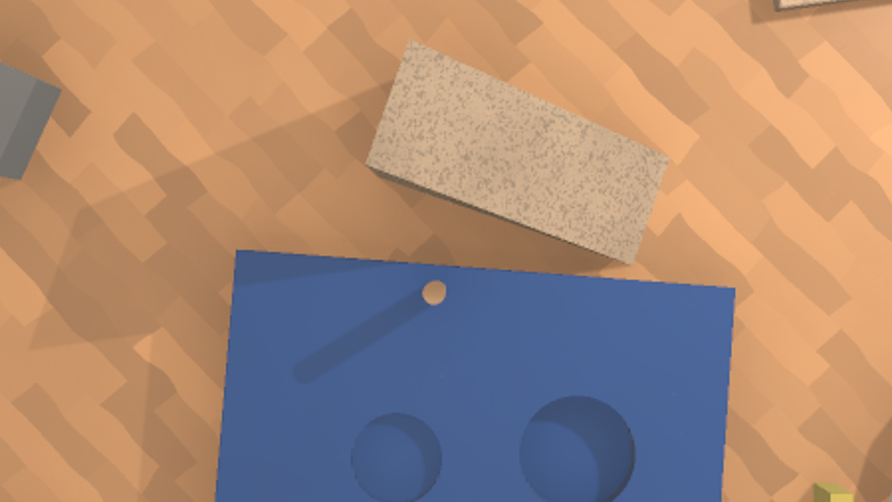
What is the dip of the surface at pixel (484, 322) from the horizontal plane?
0°
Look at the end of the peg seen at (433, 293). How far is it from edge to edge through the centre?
0.8 centimeters
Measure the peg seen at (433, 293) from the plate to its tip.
2.8 centimeters
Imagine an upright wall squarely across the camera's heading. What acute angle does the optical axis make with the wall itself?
1°
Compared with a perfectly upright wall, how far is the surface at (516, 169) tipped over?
57°
